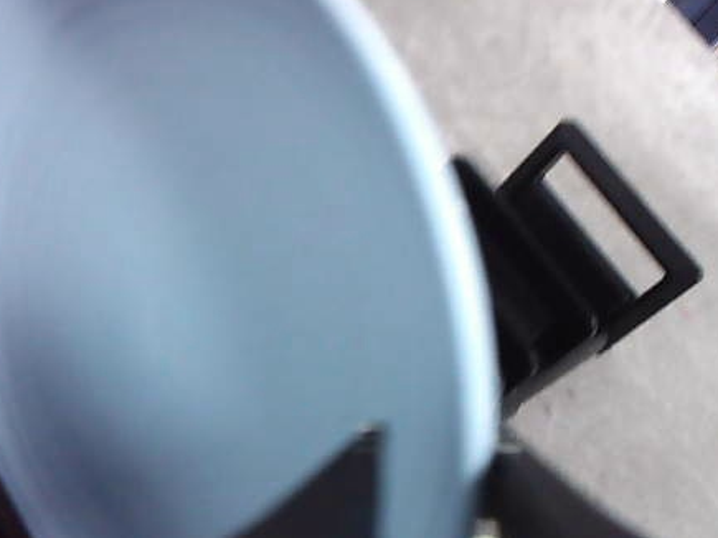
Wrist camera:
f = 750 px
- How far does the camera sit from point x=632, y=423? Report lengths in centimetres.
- Maybe 41.3 centimetres.
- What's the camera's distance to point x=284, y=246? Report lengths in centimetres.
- 16.7 centimetres, roughly.
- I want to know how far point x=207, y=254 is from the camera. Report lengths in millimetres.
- Roughly 189 millimetres from the viewpoint.
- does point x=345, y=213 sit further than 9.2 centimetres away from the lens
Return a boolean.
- True
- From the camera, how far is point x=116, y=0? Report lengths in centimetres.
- 18.2 centimetres from the camera.
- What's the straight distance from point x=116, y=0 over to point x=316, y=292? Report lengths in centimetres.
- Approximately 8.3 centimetres.
